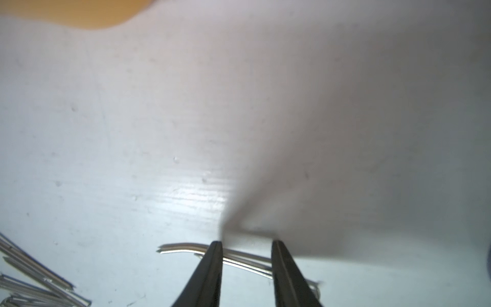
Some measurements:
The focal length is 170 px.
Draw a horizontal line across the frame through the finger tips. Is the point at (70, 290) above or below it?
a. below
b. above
a
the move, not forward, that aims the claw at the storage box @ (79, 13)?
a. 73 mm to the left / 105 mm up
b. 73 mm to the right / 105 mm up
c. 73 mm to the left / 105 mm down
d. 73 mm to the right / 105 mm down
a
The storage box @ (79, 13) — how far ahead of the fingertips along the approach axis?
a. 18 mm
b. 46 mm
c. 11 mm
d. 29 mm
d
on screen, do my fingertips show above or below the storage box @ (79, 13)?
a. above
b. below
b
